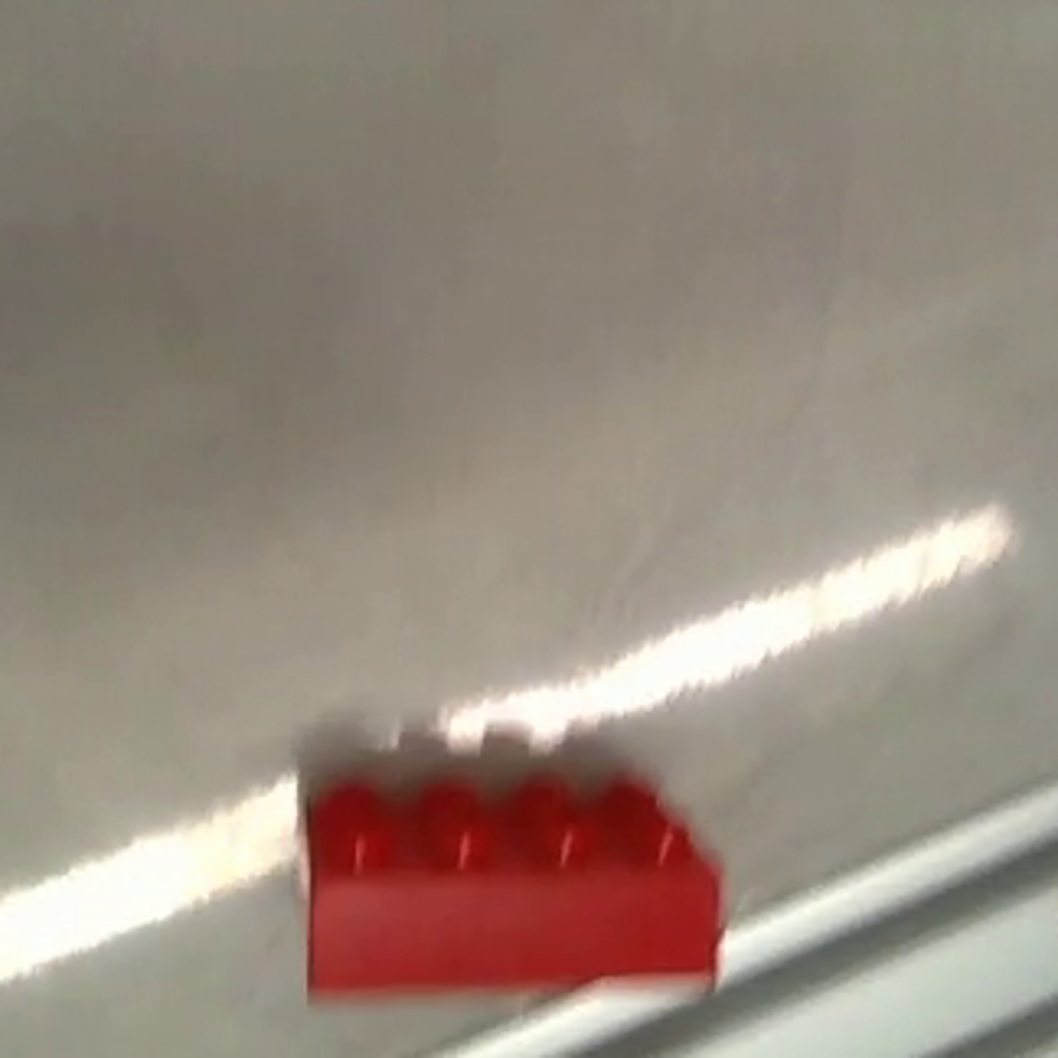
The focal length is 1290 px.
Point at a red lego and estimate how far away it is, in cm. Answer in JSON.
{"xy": [448, 886], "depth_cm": 19.2}
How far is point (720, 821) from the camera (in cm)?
23.0
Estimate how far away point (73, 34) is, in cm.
21.1
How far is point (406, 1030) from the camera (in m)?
0.225
